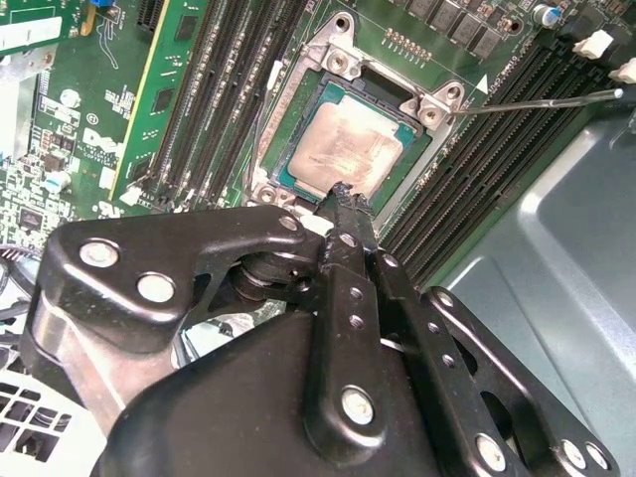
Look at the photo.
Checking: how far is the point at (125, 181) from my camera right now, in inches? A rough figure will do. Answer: 7 in
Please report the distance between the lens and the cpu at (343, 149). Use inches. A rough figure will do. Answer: 7 in
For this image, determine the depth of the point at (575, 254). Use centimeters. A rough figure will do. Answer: 16 cm
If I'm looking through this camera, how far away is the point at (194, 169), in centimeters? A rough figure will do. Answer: 19 cm
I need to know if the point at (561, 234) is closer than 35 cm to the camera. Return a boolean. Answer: true
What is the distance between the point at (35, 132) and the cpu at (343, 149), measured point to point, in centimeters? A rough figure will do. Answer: 15 cm
